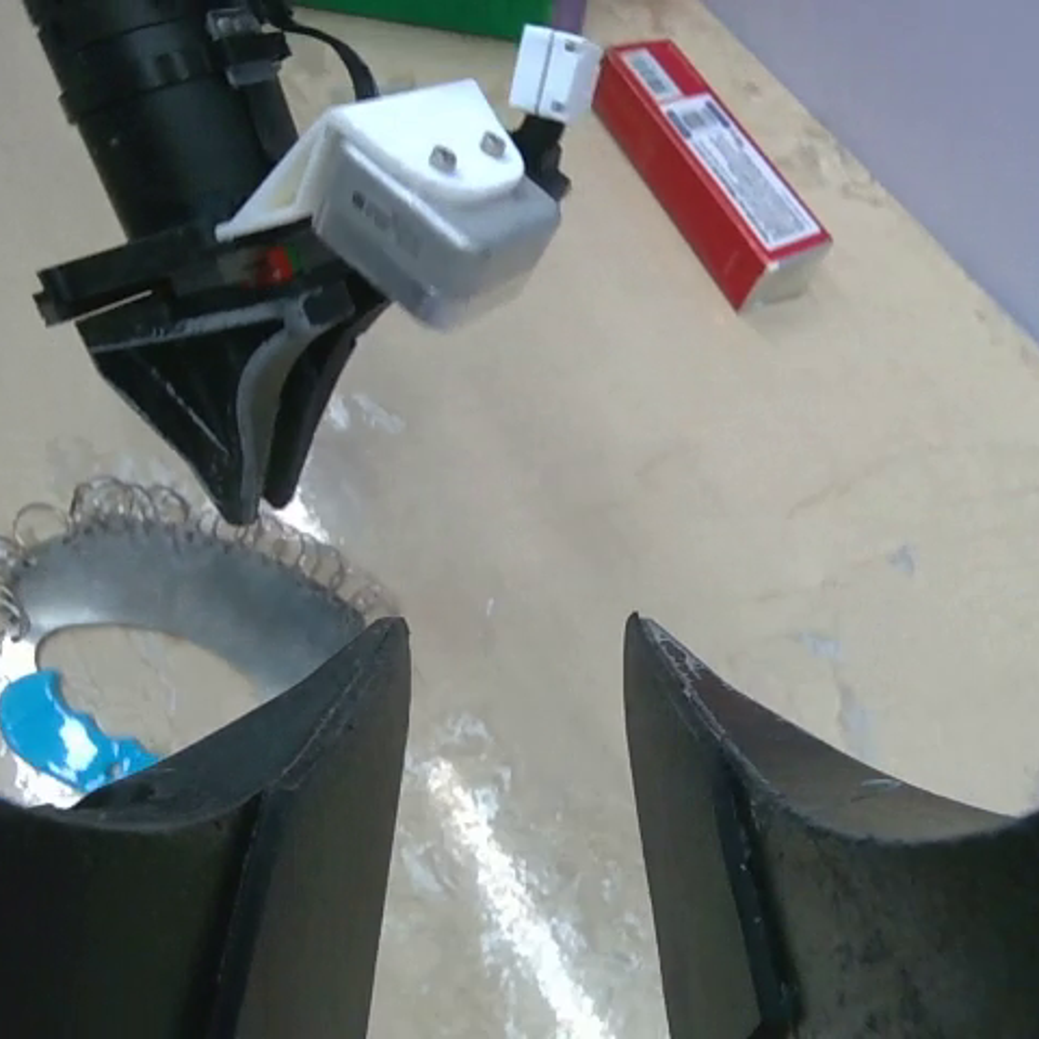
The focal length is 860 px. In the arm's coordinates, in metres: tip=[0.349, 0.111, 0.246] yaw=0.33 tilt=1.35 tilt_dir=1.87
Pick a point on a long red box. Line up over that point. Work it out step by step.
Long red box: pixel (756, 237)
Going straight down, the gripper lands at: (449, 826)
Error right in the image ≈ 0.155 m
Error up in the image ≈ 0.303 m
Image right, in the arm's axes = (cos(yaw), sin(yaw)) = (cos(0.33), sin(0.33)) = (0.946, 0.324)
Image up, in the arm's axes = (-sin(yaw), cos(yaw)) = (-0.324, 0.946)
Move = error right · image right + error up · image up = 0.155 · (0.946, 0.324) + 0.303 · (-0.324, 0.946) = (0.048, 0.337) m
Goal = tip + move = (0.349, 0.111) + (0.048, 0.337) = (0.397, 0.448) m
Length of the move = √(0.048² + 0.337²) = 0.340 m
Lined up before moving (within 0.02 m)? 0.340 ≥ 0.02, so no
